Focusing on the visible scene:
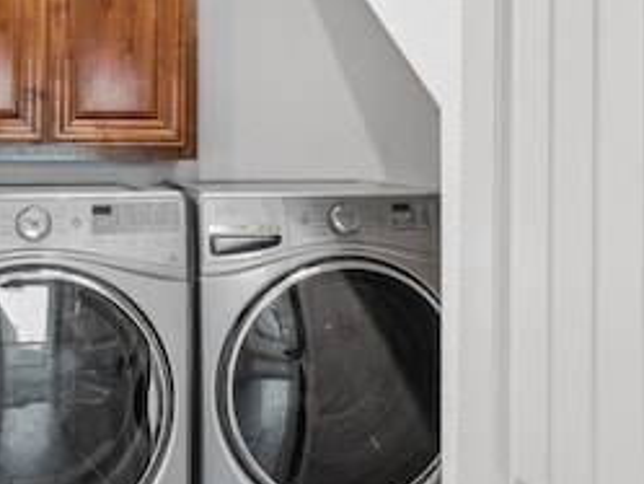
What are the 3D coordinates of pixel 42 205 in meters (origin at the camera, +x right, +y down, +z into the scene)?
(-0.59, -0.07, 1.72)

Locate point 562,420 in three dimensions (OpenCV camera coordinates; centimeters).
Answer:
(24, 18, 96)

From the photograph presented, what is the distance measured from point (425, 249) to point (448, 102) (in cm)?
68

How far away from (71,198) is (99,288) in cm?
20

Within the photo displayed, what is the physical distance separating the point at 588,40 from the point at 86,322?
124 centimetres

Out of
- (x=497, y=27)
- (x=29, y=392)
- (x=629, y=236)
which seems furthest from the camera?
(x=29, y=392)

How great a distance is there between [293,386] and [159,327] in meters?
0.33

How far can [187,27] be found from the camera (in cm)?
239

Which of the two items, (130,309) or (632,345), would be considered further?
(130,309)

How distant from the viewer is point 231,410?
1.89 meters

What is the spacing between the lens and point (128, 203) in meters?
1.81

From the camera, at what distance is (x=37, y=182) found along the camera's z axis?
2538 millimetres

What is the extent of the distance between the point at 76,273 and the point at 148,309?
0.17 metres

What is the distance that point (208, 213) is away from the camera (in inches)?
72.8

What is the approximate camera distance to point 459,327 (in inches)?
51.7

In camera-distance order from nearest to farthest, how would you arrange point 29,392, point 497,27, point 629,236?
point 629,236
point 497,27
point 29,392

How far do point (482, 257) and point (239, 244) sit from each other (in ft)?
2.75

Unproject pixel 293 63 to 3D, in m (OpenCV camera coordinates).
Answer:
(-0.10, -0.60, 2.83)

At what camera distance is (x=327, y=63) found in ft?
9.43

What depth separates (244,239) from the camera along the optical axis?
6.15 ft

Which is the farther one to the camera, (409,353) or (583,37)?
(409,353)

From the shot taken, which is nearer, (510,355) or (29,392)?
(510,355)

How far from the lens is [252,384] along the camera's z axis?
6.25 ft
